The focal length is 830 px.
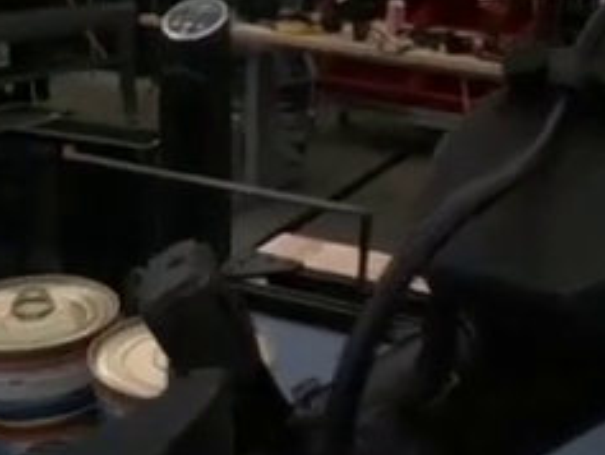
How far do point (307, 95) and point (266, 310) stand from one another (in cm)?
315.1

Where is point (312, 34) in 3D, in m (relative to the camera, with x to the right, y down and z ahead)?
(0.046, -0.705, 3.094)

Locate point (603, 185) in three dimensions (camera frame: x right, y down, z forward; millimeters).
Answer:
(71, -10, 191)

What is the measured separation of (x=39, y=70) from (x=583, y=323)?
4078 millimetres

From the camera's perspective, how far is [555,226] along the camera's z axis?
0.19 m

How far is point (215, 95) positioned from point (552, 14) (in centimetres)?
190.8

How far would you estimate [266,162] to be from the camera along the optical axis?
3.59 m

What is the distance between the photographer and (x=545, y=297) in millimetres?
184

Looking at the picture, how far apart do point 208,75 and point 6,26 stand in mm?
2539

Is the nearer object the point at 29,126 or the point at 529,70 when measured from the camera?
the point at 529,70

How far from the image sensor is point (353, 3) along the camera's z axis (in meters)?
3.20

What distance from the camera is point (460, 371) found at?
0.23m

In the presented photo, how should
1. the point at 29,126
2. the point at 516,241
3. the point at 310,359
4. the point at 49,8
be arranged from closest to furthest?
the point at 516,241 → the point at 310,359 → the point at 29,126 → the point at 49,8

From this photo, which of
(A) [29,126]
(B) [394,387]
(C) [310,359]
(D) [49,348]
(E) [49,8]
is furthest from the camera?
(E) [49,8]

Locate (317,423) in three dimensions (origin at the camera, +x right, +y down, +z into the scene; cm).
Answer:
(0.5, 6.0, 25.1)

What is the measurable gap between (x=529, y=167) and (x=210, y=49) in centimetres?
135.9

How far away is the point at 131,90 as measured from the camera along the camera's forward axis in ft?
14.16

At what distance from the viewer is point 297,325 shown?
69.9 cm

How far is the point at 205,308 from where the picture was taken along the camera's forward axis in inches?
9.11

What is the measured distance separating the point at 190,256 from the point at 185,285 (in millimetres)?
17

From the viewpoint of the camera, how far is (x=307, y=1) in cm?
356.1

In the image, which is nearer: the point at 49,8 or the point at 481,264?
the point at 481,264
